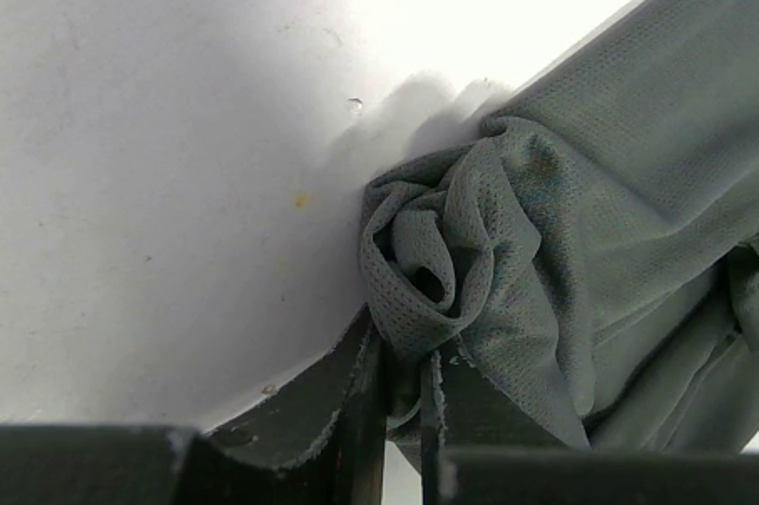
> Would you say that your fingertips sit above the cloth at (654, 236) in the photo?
No
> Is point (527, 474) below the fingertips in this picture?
Yes
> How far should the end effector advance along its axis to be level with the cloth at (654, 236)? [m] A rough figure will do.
Around 0.03 m
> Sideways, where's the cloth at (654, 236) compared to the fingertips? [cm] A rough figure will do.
Right by 7 cm
